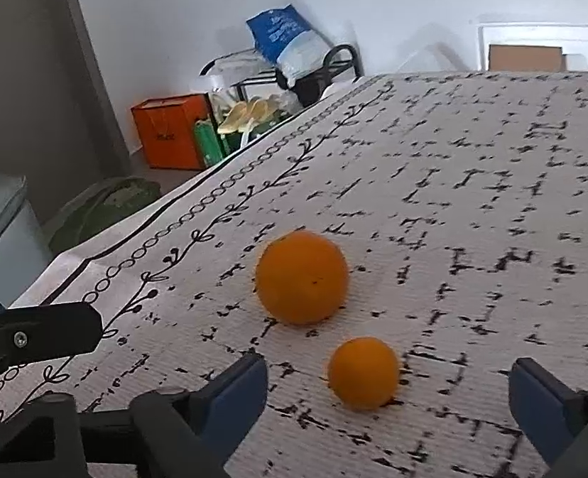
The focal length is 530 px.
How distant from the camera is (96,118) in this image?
2.59m

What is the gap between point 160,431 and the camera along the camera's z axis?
82 mm

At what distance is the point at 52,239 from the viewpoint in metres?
2.37

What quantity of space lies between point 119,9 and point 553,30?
2.02m

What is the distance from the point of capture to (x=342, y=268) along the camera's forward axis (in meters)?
0.22

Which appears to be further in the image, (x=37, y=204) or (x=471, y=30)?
(x=37, y=204)

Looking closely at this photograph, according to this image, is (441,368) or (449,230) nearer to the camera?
(441,368)

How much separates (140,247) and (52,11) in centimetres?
253.0

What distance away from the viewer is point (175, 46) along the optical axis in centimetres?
232.5

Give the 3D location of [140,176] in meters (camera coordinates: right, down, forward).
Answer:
(-0.806, -0.319, 2.673)

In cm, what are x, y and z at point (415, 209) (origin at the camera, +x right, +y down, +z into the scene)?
(6.3, -1.6, 27.4)

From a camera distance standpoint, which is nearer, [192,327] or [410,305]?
[410,305]

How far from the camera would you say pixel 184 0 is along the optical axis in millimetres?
2159

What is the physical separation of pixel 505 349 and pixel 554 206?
98 mm

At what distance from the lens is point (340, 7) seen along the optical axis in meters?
1.81

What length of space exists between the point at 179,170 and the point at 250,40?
29.15 inches

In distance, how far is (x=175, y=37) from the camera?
2299mm

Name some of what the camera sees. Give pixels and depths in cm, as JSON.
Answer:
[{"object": "large orange", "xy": [302, 275], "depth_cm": 21.3}, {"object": "small orange", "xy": [363, 373], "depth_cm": 17.1}]
